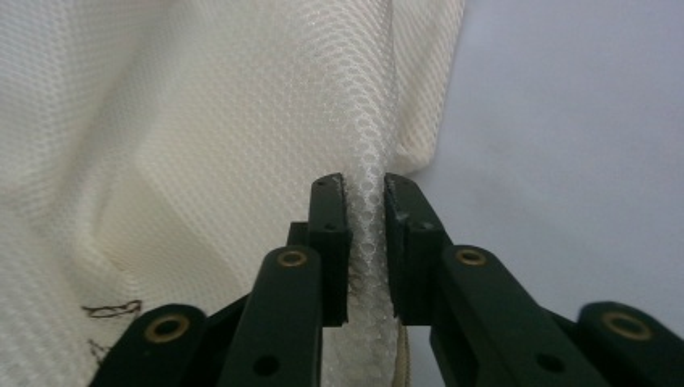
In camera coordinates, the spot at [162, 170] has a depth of 17.3 cm.
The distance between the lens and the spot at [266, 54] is 16.2 cm.
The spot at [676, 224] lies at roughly 13.7 cm from the camera.
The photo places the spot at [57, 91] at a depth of 17.3 cm.
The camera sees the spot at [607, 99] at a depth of 16.4 cm.
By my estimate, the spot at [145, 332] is 5.6 cm from the camera.
